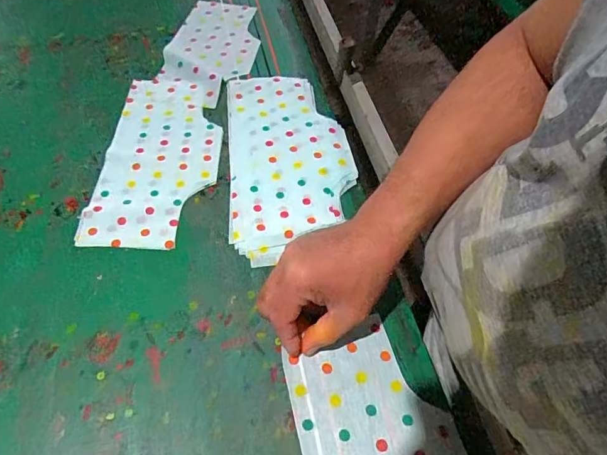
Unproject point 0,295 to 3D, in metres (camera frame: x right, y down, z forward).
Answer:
(-0.303, 0.068, 0.437)

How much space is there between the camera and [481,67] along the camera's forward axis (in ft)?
1.313

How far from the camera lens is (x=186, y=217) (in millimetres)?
501

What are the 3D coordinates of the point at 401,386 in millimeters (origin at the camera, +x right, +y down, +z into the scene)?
(87, 142, 398)

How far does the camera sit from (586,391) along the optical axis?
9.49 inches

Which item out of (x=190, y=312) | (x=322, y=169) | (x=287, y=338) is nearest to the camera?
(x=287, y=338)

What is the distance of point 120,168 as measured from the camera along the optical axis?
0.532 metres

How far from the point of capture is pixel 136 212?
495 mm

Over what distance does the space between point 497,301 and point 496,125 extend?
0.173 meters

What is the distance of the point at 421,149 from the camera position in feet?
1.300

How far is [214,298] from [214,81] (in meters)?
0.343

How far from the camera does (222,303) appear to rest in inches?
17.29

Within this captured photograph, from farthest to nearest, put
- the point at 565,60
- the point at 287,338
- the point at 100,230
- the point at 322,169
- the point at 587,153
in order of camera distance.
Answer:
the point at 322,169, the point at 100,230, the point at 287,338, the point at 565,60, the point at 587,153

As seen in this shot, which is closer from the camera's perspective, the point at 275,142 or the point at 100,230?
the point at 100,230

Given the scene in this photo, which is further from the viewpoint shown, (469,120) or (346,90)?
(346,90)

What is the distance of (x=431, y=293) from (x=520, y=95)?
7.46 inches

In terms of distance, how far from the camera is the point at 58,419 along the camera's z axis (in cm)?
37.6

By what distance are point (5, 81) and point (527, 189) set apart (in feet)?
2.340

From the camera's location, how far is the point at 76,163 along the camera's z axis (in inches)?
21.16

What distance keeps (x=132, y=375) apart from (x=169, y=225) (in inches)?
6.45

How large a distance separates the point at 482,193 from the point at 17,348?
434 mm

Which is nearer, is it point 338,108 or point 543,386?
point 543,386

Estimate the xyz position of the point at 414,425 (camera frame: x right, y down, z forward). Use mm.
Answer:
(95, 169, 382)
